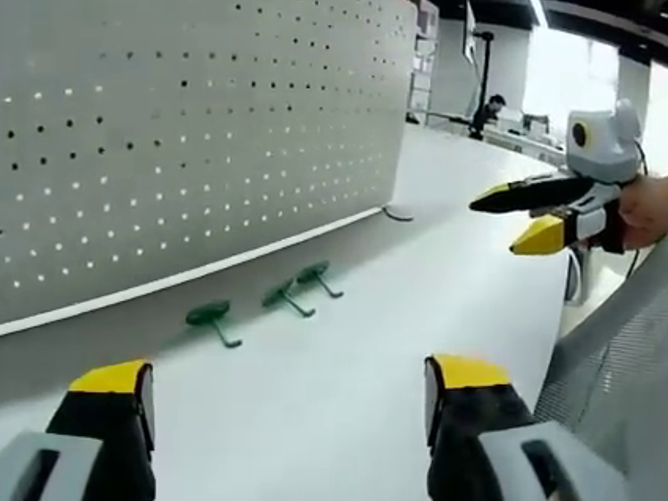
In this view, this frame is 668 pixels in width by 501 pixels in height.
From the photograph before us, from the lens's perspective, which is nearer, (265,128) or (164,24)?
(164,24)

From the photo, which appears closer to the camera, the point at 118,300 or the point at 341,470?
the point at 341,470

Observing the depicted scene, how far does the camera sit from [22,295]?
197 millimetres

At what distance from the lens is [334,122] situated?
0.409 m

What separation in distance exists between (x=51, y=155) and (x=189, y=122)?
129mm

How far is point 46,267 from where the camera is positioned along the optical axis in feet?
0.687

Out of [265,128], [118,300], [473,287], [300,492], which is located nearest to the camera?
[300,492]

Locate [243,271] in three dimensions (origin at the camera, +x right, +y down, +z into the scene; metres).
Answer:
(-0.103, 0.025, 0.372)

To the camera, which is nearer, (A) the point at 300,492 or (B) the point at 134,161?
(A) the point at 300,492

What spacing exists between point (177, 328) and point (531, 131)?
13.296ft

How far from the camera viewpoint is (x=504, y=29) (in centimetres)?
410.2

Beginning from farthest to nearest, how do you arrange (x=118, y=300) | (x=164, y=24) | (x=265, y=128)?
(x=265, y=128) → (x=118, y=300) → (x=164, y=24)

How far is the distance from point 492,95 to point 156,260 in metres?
5.694

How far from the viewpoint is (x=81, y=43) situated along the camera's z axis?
0.156 metres

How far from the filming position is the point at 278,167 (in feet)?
1.216

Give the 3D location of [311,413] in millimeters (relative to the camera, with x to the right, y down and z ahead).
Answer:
(-13, 123, 229)

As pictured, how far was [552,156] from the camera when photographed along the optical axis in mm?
2791

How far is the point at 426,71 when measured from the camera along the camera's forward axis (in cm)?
418.6

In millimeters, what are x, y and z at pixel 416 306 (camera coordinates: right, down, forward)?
(93, 64, 364)

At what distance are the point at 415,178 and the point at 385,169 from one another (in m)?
0.301

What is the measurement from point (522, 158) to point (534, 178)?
1531 millimetres

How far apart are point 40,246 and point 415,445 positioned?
13.26 inches

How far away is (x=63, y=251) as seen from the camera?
218 millimetres
